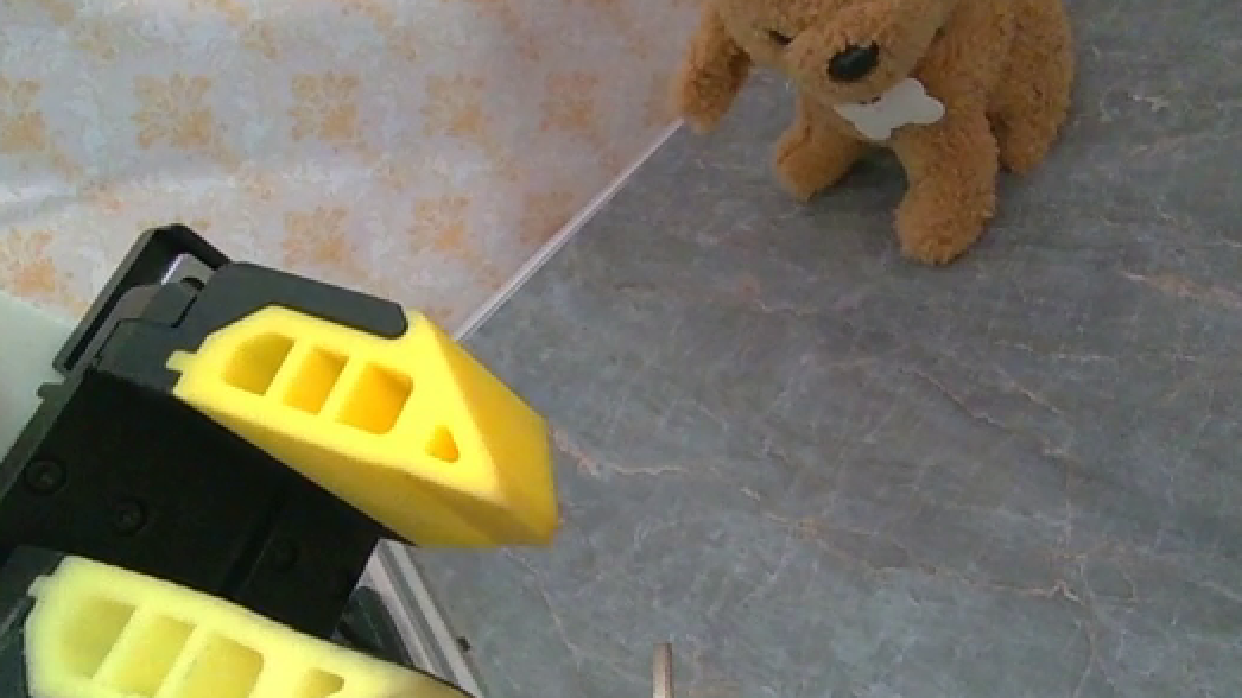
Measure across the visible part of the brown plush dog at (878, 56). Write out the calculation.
True span ≈ 20.7 cm
Edge pixels: (703, 13), (1067, 104)
Span in the image = √((1067 - 703)² + (104 - 13)²) = 375 px
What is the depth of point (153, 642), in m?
0.129
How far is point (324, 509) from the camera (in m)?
0.189
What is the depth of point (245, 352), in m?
0.148
